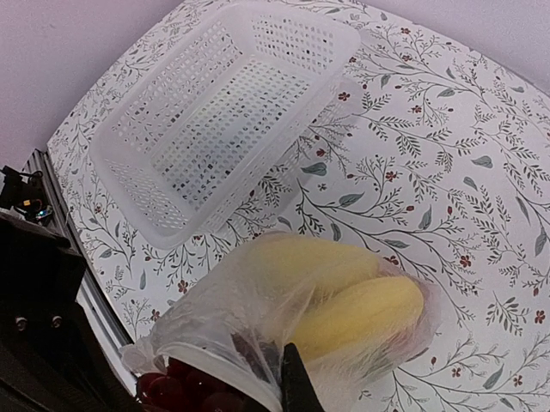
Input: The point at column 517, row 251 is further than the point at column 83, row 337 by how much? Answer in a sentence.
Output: It's 0.166 meters farther away.
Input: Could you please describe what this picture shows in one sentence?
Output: A white perforated basket sits on a table with a floral and leafy pattern, near a clear plastic bag holding yellow, elongated items, with shiny dark red items and dark gripper parts at the lower left.
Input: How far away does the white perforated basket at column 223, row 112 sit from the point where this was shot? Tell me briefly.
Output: 0.451 meters from the camera.
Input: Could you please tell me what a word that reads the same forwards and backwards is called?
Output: Such a word is called a palindrome.
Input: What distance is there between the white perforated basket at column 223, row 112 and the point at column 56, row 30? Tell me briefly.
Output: About 0.559 meters.
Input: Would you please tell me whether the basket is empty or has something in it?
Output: It is empty.
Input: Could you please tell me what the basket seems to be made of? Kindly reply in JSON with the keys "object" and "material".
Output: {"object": "basket", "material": "plastic"}
